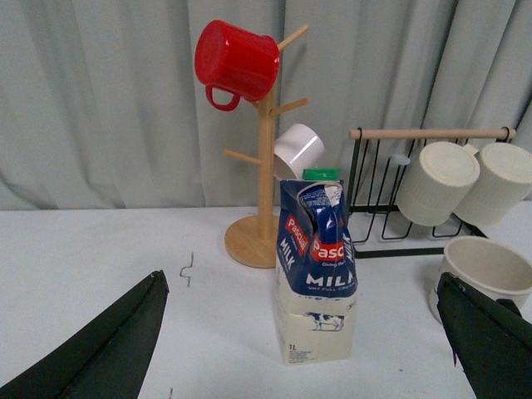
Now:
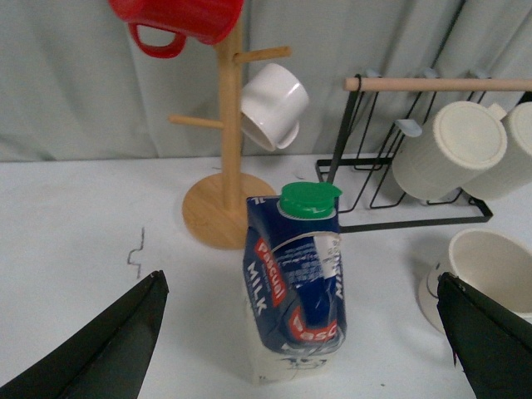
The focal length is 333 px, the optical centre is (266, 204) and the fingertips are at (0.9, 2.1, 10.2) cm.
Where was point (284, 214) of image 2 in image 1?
[305, 180]
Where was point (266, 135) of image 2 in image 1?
[293, 171]
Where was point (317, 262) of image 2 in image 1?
[327, 197]
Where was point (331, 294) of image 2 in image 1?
[337, 216]
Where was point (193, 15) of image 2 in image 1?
[246, 80]
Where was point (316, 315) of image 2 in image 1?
[327, 235]
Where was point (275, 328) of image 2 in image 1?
[301, 267]
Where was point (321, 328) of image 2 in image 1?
[332, 244]
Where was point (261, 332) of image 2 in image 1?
[291, 281]
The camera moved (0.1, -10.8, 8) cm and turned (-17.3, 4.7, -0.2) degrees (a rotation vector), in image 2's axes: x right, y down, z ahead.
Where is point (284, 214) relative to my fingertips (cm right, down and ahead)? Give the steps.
In image 1: (305, 180)
Lens distortion: small
Corrected for the turn = (305, 180) rotated by (17.3, -4.7, 0.2) degrees = (279, 74)
Parallax in y = 74 − 214 = -140 px
Pixels from centre = 74 − 204 = -130 px
Depth = (focal length × move down − pixels from centre × move ahead) ÷ parallax = (333 × (-10.8) − (-130) × 8) ÷ (-140) = (-3596.4 − (-1040)) ÷ (-140) = -2556.4 ÷ (-140) = 18.3 cm
Right of the camera = (x − centre x) × depth ÷ focal length = (284 − 266) × 18.3 ÷ 333 = 1.0 cm
Down from the camera = (y − centre y) × depth ÷ focal length = (214 − 204) × 18.3 ÷ 333 = 0.5 cm
From the fingertips = (right, down, depth) − fingertips = (1.0, 0.5, 18.3) − (0.9, 2.1, 10.2) = (0.1, -1.6, 8.1) cm
Between the fingers? no
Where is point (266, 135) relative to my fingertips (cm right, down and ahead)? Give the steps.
In image 1: (293, 171)
Lens distortion: small
Corrected for the turn = (293, 171) rotated by (17.3, -4.7, 0.2) degrees = (267, 63)
Parallax in y = 63 − 135 = -72 px
Pixels from centre = 63 − 204 = -141 px
Depth = (focal length × move down − pixels from centre × move ahead) ÷ parallax = (333 × (-10.8) − (-141) × 8) ÷ (-72) = (-3596.4 − (-1128)) ÷ (-72) = -2468.4 ÷ (-72) = 34.3 cm
Right of the camera = (x − centre x) × depth ÷ focal length = (266 − 266) × 34.3 ÷ 333 = 0.0 cm
Down from the camera = (y − centre y) × depth ÷ focal length = (135 − 204) × 34.3 ÷ 333 = -7.1 cm
From the fingertips = (right, down, depth) − fingertips = (0.0, -7.1, 34.3) − (0.9, 2.1, 10.2) = (-0.9, -9.2, 24.1) cm
Between the fingers? no
